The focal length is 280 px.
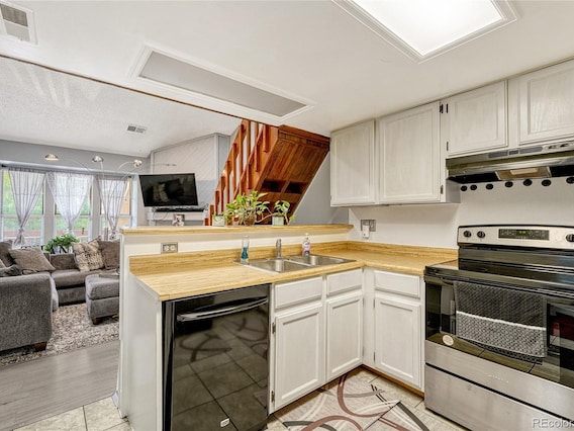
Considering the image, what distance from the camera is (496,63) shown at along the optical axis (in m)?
1.83

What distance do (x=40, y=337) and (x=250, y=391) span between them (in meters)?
2.31

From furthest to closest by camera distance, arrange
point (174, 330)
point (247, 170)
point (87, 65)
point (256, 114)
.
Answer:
point (247, 170), point (256, 114), point (87, 65), point (174, 330)

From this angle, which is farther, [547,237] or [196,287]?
[547,237]

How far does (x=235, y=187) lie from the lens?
141 inches

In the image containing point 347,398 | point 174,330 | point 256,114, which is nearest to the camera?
point 174,330

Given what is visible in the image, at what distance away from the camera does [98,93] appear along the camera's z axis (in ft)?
11.0

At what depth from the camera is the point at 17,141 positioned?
5135 mm

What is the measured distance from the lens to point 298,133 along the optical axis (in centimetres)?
301

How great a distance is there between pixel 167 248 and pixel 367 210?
213cm

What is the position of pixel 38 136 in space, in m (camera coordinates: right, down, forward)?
(-4.51, -1.44, 4.93)

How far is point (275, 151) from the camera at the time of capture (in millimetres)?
2985

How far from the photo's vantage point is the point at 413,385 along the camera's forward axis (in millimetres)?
2072

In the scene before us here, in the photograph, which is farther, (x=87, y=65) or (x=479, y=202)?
(x=479, y=202)

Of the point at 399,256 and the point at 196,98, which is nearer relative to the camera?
the point at 196,98

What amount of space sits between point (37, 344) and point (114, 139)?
387cm

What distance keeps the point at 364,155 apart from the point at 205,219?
2926 mm

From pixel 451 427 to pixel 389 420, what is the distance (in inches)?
14.4

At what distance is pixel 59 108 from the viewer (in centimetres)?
378

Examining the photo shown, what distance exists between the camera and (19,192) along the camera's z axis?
5357 millimetres

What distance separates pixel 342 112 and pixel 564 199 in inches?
67.2

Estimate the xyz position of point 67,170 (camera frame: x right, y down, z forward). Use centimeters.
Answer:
(-473, -97, 587)

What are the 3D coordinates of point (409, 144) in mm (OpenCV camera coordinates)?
(1050, -614, 2496)
